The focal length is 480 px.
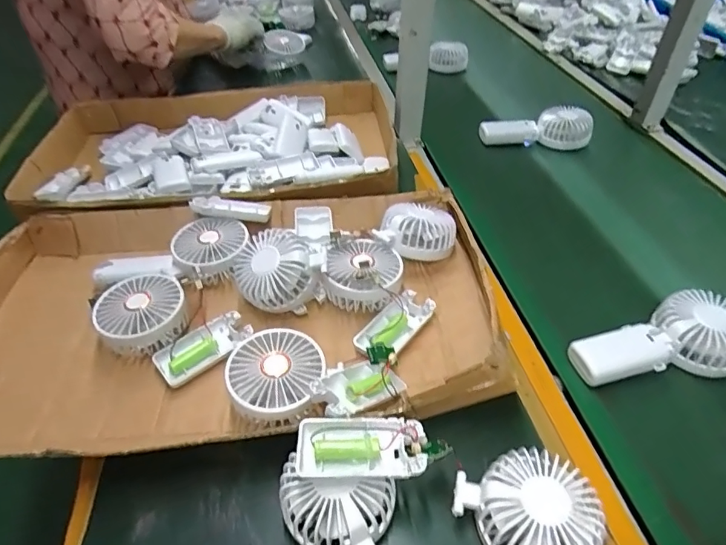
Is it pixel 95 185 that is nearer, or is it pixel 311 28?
pixel 95 185

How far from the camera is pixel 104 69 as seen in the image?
90.3cm

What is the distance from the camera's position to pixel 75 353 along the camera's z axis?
505mm

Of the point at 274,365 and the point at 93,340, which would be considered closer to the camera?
the point at 274,365

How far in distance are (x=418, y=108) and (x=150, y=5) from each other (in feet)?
1.465

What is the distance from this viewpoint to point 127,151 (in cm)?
76.0

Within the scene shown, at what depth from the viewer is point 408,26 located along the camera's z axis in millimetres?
694

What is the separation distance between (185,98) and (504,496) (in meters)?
0.792

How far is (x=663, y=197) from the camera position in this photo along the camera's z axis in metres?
0.724

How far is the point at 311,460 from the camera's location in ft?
1.144

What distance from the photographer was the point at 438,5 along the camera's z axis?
1307 mm

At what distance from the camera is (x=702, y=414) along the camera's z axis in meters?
0.439

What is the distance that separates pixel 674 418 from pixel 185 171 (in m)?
0.631

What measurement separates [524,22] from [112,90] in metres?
1.111

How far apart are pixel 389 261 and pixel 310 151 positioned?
0.243 m

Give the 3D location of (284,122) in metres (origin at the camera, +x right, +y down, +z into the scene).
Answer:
(-0.118, -0.223, 0.717)

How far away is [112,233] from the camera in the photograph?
0.626m

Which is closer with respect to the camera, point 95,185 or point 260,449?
point 260,449

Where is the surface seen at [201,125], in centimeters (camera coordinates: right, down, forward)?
(-25.3, -23.0, 75.6)

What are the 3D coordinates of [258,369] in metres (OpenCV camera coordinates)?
(-0.092, 0.085, 0.420)

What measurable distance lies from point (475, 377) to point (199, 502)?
24.5cm

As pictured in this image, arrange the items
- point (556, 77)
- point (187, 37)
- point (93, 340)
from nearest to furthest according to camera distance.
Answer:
1. point (93, 340)
2. point (187, 37)
3. point (556, 77)

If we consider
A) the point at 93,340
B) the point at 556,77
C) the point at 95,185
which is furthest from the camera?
the point at 556,77
